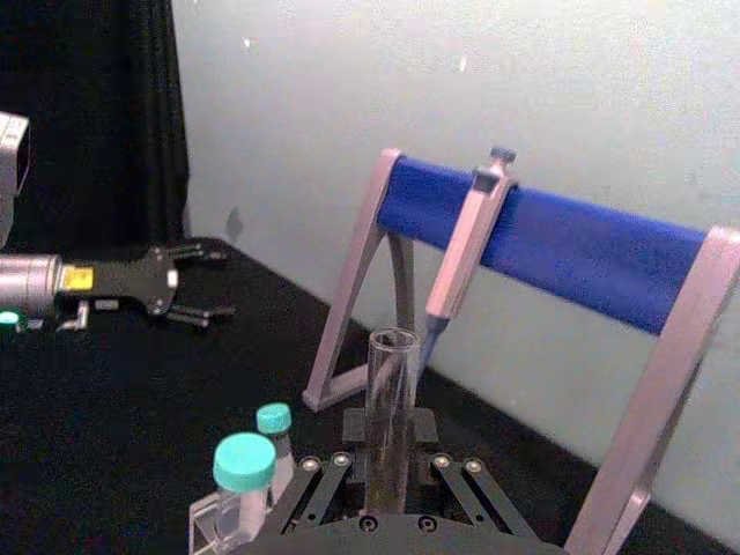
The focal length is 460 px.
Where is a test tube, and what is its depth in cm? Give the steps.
Location: (394, 439)
Edge pixels: (365, 419), (413, 422)
Apparent size = √((413 - 365)² + (422 - 419)²) = 48 px
Actual size ≈ 1.5 cm
Distance = focal length × actual size / apparent size = 460 × 1.5 / 48 = 14.4 cm
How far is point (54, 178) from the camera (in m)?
0.909
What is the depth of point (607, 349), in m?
0.435
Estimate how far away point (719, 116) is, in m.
0.339
